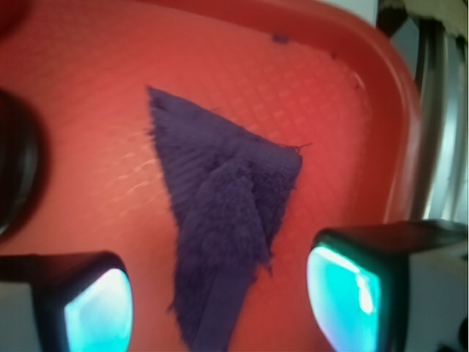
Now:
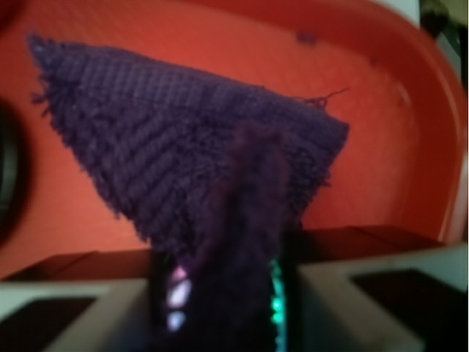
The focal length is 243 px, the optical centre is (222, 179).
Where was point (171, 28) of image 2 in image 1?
[167, 31]
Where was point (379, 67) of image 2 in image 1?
[339, 60]
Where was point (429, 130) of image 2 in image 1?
[379, 109]
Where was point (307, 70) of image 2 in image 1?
[281, 64]
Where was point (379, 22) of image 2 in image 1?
[338, 24]
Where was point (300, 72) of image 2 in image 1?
[276, 66]
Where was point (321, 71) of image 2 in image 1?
[292, 65]
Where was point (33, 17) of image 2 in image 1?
[40, 22]
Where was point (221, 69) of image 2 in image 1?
[212, 65]
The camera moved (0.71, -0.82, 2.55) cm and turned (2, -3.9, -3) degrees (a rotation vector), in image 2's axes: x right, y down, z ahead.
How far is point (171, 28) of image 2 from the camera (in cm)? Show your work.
Same point in image 1: (167, 31)
Lens distortion: too large to triangulate
Depth ≈ 11.2 cm
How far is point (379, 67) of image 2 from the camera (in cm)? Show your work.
Same point in image 1: (339, 60)
Lens distortion: too large to triangulate
Depth ≈ 10.5 cm
